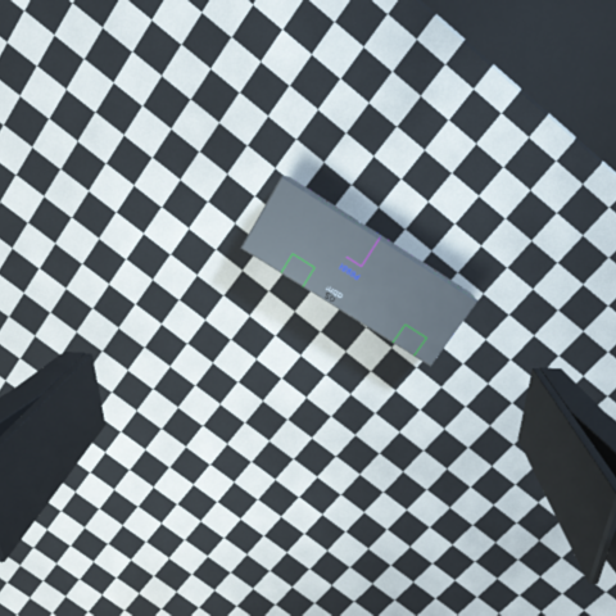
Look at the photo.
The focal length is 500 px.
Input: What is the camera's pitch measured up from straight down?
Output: About 15°
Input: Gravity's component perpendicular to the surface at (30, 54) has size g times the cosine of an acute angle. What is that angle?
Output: About 0°
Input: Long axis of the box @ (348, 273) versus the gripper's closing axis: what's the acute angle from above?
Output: About 30°
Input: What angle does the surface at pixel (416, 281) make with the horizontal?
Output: About 0°
